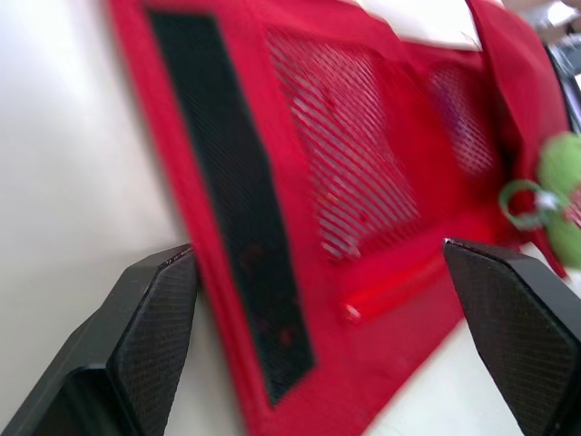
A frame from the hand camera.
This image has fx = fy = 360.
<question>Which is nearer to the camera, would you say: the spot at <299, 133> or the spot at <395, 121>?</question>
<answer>Weighing the spot at <299, 133> against the spot at <395, 121> for camera distance, the nearer is the spot at <299, 133>.</answer>
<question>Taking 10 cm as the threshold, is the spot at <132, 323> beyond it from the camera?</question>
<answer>No</answer>
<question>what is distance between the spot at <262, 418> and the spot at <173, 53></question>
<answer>The vector from the spot at <262, 418> to the spot at <173, 53> has a length of 10.0 cm.</answer>
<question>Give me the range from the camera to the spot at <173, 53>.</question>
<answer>The spot at <173, 53> appears at a camera distance of 9.7 cm.</answer>
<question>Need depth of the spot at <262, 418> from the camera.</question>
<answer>Relative to the camera, the spot at <262, 418> sits at a depth of 8.9 cm.</answer>
